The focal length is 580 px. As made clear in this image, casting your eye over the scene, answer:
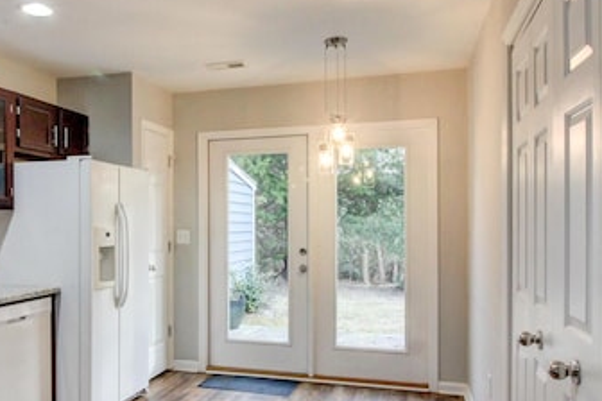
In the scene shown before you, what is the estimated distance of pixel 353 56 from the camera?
417 centimetres

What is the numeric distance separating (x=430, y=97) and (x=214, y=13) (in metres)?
2.01

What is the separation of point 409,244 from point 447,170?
622mm

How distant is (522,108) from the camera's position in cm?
240

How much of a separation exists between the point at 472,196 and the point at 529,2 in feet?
7.12

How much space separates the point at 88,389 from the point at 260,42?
2452 millimetres

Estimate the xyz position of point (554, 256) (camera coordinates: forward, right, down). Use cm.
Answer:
(183, 75, 17)

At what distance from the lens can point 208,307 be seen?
193 inches

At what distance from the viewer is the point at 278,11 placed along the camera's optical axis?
330 cm

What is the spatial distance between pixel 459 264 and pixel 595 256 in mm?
3126

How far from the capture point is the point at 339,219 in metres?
4.71

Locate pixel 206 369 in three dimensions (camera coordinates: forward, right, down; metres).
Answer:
(4.86, -0.82, 1.47)

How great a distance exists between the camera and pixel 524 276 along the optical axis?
2.32m

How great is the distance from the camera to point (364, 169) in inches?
185

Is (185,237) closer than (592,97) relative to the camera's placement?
No

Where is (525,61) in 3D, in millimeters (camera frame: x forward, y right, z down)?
(2333, 832, -515)

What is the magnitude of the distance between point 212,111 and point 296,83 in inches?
29.9

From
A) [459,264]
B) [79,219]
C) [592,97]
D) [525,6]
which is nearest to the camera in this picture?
[592,97]

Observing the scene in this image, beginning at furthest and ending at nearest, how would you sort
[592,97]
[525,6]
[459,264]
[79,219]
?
[459,264], [79,219], [525,6], [592,97]

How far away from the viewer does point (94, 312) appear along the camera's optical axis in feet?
11.4

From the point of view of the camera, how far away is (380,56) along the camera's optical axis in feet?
13.8

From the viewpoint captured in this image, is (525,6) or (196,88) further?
(196,88)
